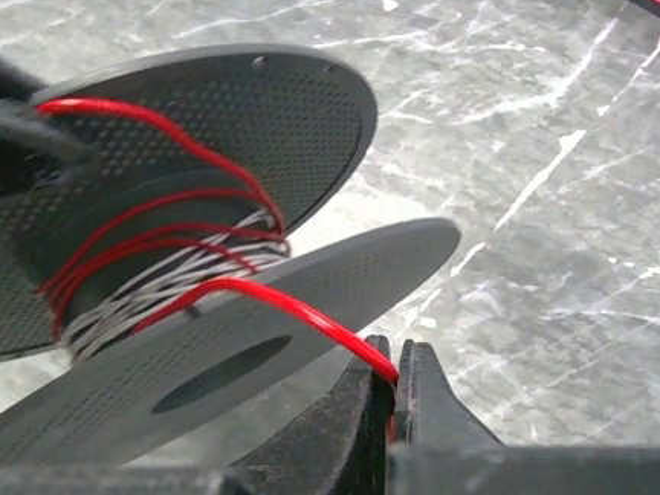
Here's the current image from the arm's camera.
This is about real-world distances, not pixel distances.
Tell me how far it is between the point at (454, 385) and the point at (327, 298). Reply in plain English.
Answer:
I get 0.190 meters.
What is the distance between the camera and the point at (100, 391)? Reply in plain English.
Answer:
The camera is 0.178 meters from the point at (100, 391).
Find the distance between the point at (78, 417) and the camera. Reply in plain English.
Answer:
Its depth is about 0.185 meters.
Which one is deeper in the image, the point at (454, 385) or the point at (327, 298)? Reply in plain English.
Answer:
the point at (454, 385)
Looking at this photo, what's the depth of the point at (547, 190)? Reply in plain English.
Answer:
Approximately 0.420 meters.
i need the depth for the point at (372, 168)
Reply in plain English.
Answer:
The depth is 0.442 meters.
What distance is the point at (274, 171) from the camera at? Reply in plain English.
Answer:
Roughly 0.252 meters.
